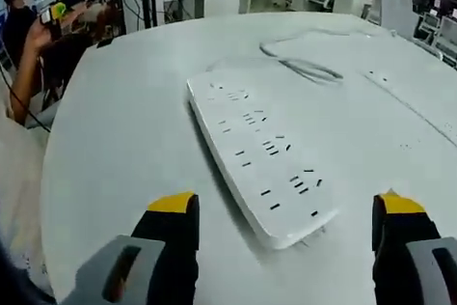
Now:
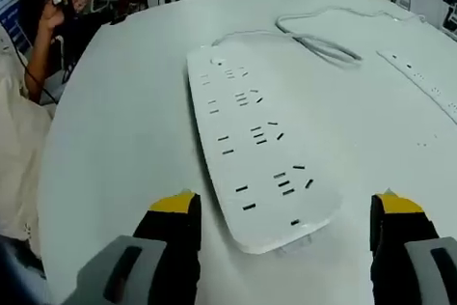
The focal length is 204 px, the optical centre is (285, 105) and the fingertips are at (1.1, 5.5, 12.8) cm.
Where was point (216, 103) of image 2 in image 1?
[226, 123]
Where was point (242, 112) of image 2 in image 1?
[252, 129]
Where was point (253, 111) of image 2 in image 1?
[260, 128]
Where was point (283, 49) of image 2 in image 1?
[272, 72]
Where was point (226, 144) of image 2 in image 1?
[243, 157]
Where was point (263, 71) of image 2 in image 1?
[260, 93]
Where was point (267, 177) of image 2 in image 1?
[284, 181]
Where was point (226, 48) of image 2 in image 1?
[222, 73]
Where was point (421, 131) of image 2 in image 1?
[403, 136]
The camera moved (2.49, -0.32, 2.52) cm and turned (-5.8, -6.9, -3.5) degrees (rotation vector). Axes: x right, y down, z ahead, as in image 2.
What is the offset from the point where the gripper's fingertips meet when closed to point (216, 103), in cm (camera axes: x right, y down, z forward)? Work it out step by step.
Same point in image 1: (226, 123)
Lens distortion: small
Corrected for the turn = (226, 123) rotated by (5.8, 6.9, 3.5) degrees = (252, 99)
Parallax in x = 252 − 216 = 36 px
Pixels from centre = 252 − 285 = -33 px
Depth = (focal length × move right − pixels from centre × move ahead) / parallax = (204 × 2.49 − (-33) × 2.52) / 36 = (507.96 − (-83.16)) / 36 = 591.12 / 36 = 16.4 cm
Right of the camera ≈ -5.8 cm
Down from the camera ≈ -0.2 cm
From the fingertips = (right, down, depth) − fingertips = (-5.8, -0.2, 16.4) − (1.1, 5.5, 12.8) = (-6.9, -5.7, 3.6) cm
Between the fingers? no
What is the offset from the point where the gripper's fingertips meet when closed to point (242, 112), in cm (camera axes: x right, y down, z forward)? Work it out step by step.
Same point in image 1: (252, 129)
Lens distortion: small
Corrected for the turn = (252, 129) rotated by (5.8, 6.9, 3.5) degrees = (276, 107)
Parallax in x = 276 − 242 = 34 px
Pixels from centre = 276 − 285 = -9 px
Depth = (focal length × move right − pixels from centre × move ahead) / parallax = (204 × 2.49 − (-9) × 2.52) / 34 = (507.96 − (-22.68)) / 34 = 530.64 / 34 = 15.6 cm
Right of the camera = (x − centre x) × depth / focal length = (242 − 285) × 15.6 / 204 = -3.3 cm
Down from the camera = (y − centre y) × depth / focal length = (112 − 105) × 15.6 / 204 = 0.5 cm
From the fingertips = (right, down, depth) − fingertips = (-3.3, 0.5, 15.6) − (1.1, 5.5, 12.8) = (-4.4, -5.0, 2.8) cm
Between the fingers? no
